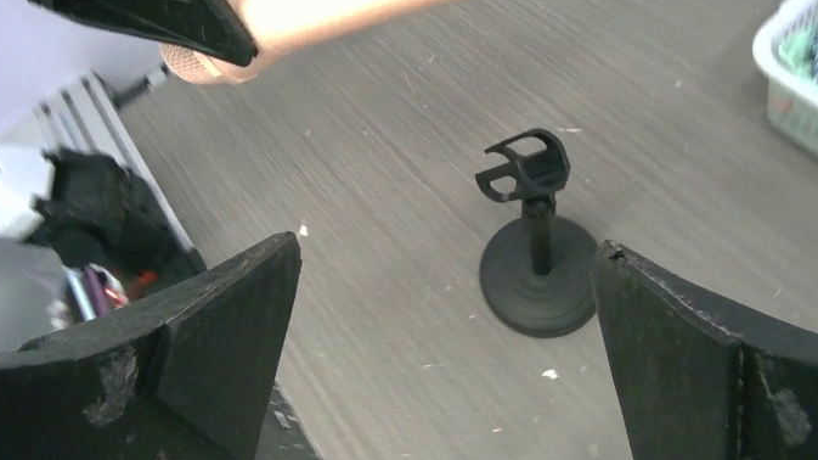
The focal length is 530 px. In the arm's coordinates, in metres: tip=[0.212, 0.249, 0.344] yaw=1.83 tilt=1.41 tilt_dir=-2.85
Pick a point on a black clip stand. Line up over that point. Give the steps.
Black clip stand: at (536, 287)
Spot straight below the gripper: (509, 412)
Gap right in the picture ≈ 0.030 m
Gap up in the picture ≈ 0.097 m
Picture right, in the arm's axes = (cos(yaw), sin(yaw)) = (cos(1.83), sin(1.83)) = (-0.256, 0.967)
Picture up, in the arm's axes = (-sin(yaw), cos(yaw)) = (-0.967, -0.256)
Move = gap right × picture right + gap up × picture up = 0.030 × (-0.256, 0.967) + 0.097 × (-0.967, -0.256) = (-0.101, 0.004) m
Target = tip + move = (0.212, 0.249) + (-0.101, 0.004) = (0.111, 0.253) m
Length of the move = √((-0.101)² + 0.004²) = 0.101 m
Lined up already (within 0.02 m)? 0.101 ≥ 0.02, so no
